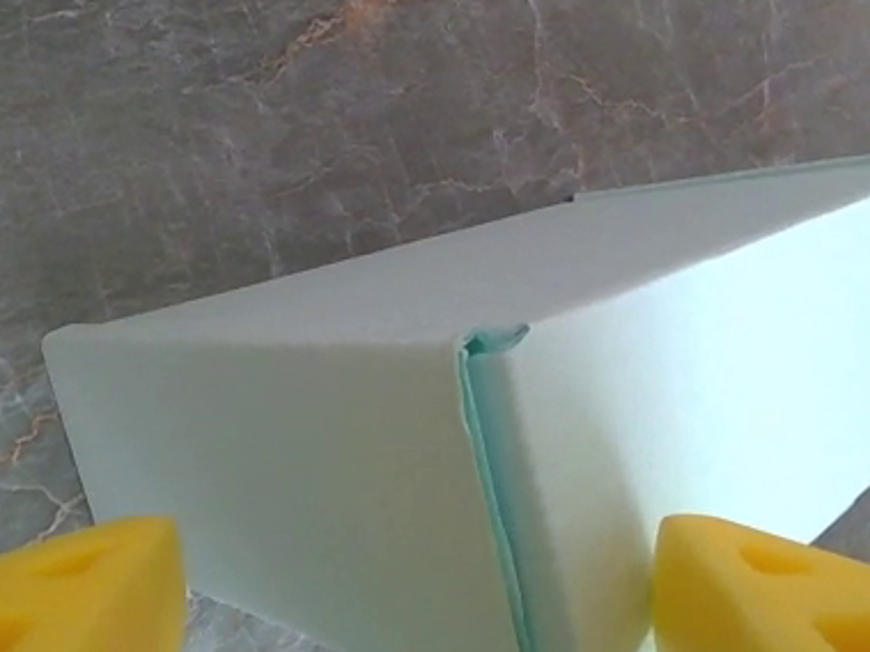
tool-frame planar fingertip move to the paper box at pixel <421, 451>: right: 0.1 cm / up: 1.3 cm
